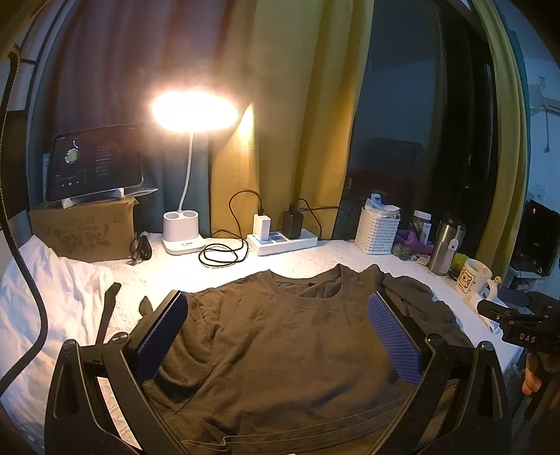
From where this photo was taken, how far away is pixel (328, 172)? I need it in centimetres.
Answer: About 53.5 centimetres
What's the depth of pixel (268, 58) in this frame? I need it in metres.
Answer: About 0.355 metres
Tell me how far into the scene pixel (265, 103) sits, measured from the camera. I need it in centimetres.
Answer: About 41.5 centimetres
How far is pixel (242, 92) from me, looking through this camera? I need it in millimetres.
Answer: About 376 millimetres
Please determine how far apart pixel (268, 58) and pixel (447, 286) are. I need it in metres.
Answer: About 0.715 metres
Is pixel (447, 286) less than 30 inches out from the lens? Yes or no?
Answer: Yes
